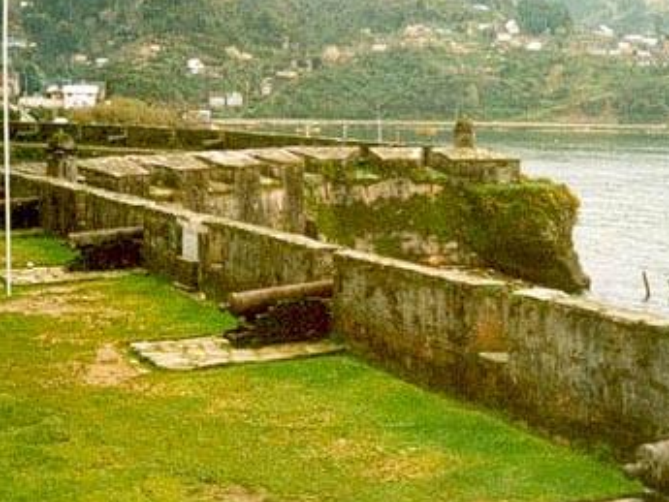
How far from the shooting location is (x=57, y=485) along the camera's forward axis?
6169 mm

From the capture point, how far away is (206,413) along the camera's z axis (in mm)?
7578

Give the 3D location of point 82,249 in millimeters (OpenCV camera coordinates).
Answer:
(-3159, -32, 13903)

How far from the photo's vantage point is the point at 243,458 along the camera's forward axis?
662 centimetres

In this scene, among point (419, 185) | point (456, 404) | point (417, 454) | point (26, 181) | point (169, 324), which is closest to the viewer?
point (417, 454)

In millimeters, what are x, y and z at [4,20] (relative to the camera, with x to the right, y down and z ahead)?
(-3633, -2558, 12168)

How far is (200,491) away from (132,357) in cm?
341

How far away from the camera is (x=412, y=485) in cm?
608

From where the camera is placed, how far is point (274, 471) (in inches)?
251

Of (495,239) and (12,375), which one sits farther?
(495,239)

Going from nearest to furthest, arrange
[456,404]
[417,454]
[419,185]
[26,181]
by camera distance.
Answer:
1. [417,454]
2. [456,404]
3. [26,181]
4. [419,185]

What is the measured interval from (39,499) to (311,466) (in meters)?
1.51

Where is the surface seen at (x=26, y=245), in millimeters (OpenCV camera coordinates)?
(-4723, -100, 17061)

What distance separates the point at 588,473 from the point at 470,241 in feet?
63.0

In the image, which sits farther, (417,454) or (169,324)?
(169,324)

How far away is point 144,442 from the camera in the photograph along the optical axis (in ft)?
22.8

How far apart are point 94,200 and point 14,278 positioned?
9.54 ft

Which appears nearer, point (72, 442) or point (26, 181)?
point (72, 442)

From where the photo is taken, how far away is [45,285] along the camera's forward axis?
42.9 feet

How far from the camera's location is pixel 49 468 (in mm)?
6476

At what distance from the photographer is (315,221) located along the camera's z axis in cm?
2195

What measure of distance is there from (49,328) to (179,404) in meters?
3.17

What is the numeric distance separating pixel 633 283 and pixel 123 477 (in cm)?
3716
